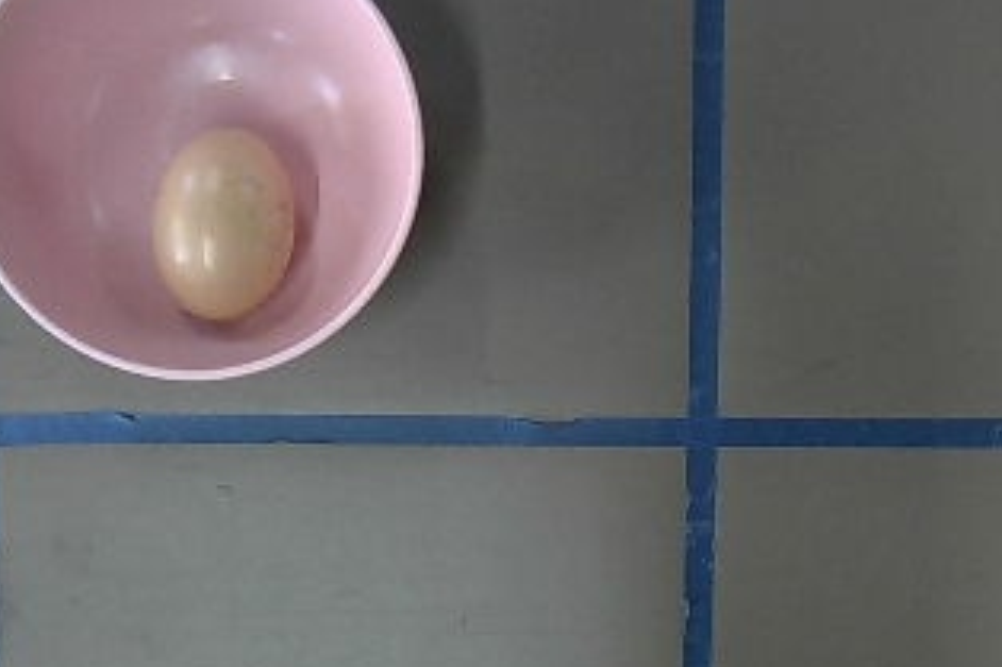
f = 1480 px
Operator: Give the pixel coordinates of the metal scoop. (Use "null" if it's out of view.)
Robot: null
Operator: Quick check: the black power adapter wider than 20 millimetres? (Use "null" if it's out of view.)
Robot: null
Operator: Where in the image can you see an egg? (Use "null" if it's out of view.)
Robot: [221, 224]
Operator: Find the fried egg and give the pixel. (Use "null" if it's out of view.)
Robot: null
